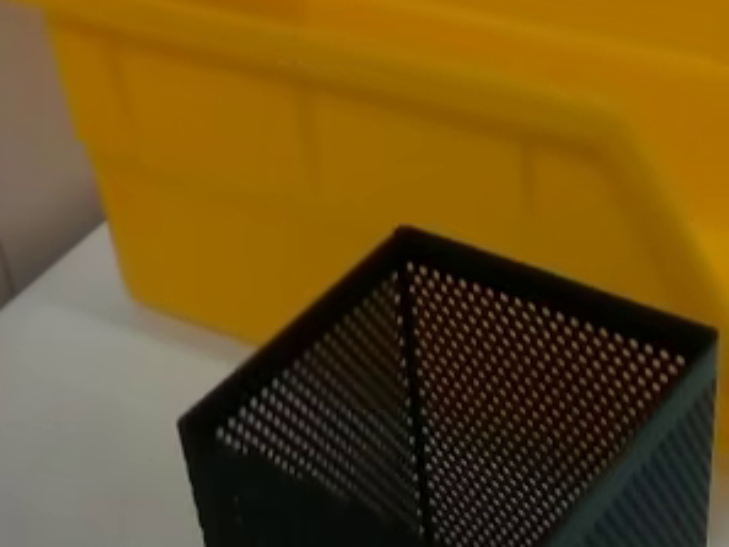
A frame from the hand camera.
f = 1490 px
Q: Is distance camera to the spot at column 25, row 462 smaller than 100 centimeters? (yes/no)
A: yes
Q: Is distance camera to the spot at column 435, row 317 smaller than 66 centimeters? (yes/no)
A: yes
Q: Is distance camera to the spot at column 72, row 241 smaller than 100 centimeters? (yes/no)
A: yes
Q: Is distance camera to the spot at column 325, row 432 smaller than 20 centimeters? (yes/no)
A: no
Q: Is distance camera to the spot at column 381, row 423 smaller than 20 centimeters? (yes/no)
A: no
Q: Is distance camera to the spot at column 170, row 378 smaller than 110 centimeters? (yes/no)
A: yes
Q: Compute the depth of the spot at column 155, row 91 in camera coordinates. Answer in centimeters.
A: 40
